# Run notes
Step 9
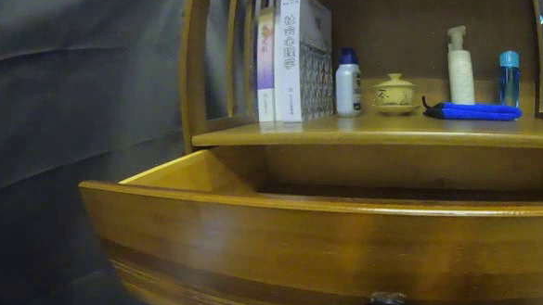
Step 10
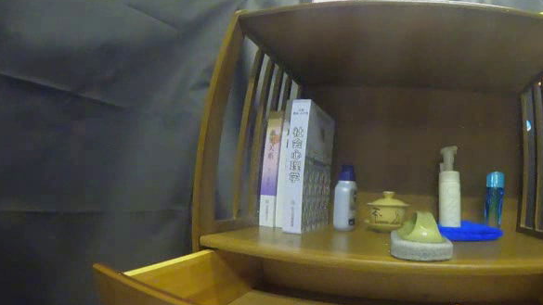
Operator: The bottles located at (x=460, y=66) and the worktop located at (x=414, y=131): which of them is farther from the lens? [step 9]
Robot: the bottles
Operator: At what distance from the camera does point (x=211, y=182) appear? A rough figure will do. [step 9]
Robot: 0.39 m
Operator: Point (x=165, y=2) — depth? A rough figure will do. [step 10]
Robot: 1.06 m
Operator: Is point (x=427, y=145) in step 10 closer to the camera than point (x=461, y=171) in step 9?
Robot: no
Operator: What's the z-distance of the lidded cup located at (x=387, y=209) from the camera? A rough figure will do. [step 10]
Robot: 0.50 m
